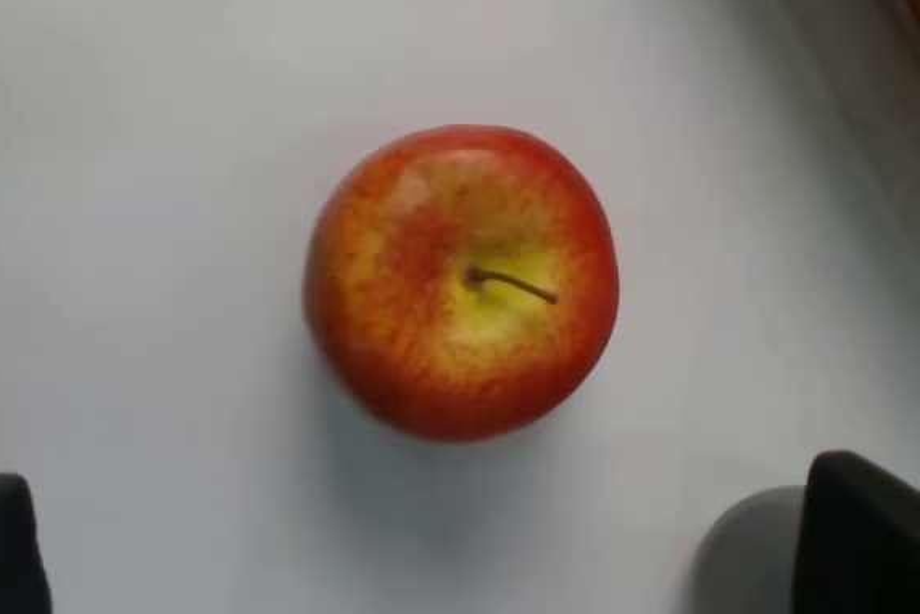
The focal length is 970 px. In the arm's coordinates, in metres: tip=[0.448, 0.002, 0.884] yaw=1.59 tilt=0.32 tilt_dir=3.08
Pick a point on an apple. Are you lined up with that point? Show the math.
Apple: at (463, 274)
Going straight down, the gripper lands at: (409, 337)
Error right in the picture ≈ 0.013 m
Error up in the picture ≈ 0.013 m
Picture right, in the arm's axes = (cos(yaw), sin(yaw)) = (cos(1.59), sin(1.59)) = (-0.019, 1.000)
Picture up, in the arm's axes = (-sin(yaw), cos(yaw)) = (-1.000, -0.019)
Move = error right × picture right + error up × picture up = 0.013 × (-0.019, 1.000) + 0.013 × (-1.000, -0.019) = (-0.013, 0.013) m
Target = tip + move = (0.448, 0.002) + (-0.013, 0.013) = (0.435, 0.015) m
Distance to move = √((-0.013)² + 0.013²) = 0.018 m
Lined up (within 0.02 m)? 0.018 < 0.02, so yes
